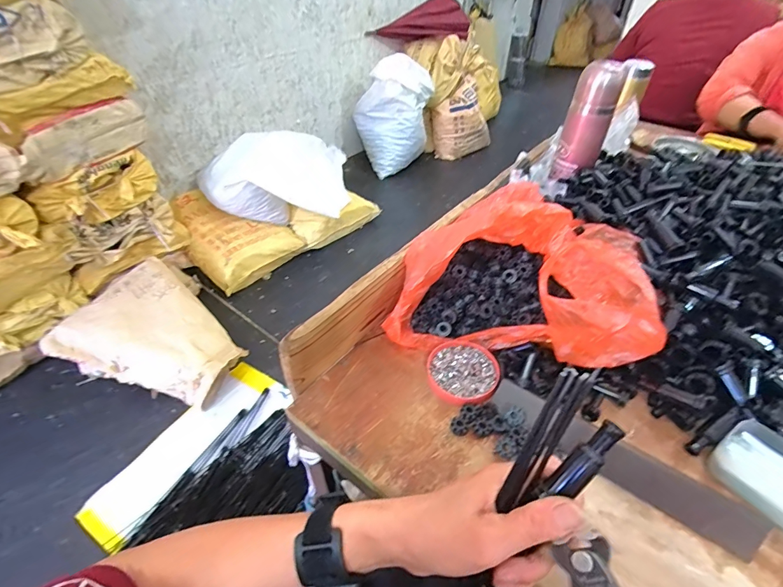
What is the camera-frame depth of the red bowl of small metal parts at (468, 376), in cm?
45.8
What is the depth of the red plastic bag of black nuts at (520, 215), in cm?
49.9
